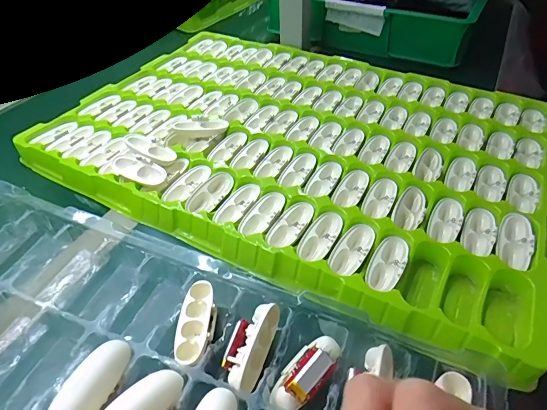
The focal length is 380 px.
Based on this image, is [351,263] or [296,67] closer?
[351,263]

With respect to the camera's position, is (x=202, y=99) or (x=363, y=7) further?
(x=363, y=7)

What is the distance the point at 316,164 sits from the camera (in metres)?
0.42

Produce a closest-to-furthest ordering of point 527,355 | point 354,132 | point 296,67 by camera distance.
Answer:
point 527,355
point 354,132
point 296,67

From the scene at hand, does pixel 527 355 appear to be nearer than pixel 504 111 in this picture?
Yes

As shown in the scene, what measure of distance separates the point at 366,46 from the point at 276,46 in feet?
0.54

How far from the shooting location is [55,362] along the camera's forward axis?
295 millimetres

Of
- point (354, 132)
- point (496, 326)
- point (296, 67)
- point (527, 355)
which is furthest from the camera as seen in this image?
point (296, 67)

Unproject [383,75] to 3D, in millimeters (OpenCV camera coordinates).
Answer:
(167, -197, 571)

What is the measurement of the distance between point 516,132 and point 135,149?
451mm

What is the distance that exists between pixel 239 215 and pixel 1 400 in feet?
0.75

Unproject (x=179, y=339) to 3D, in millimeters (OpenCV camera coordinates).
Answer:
(-68, 97, 272)

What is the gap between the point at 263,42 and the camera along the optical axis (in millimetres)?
651

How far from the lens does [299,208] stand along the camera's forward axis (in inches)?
14.90

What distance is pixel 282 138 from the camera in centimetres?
45.2

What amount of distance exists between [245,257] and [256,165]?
12.6 cm

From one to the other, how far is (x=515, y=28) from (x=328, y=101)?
72.5 cm

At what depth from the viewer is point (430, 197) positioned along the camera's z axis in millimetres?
386

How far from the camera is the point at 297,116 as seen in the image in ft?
1.63

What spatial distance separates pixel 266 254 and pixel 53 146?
317 millimetres

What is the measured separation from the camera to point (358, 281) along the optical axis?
300 millimetres

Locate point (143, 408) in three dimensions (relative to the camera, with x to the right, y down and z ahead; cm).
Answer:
(-8.1, 12.7, 23.6)

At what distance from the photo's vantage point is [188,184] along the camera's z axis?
40.5 cm
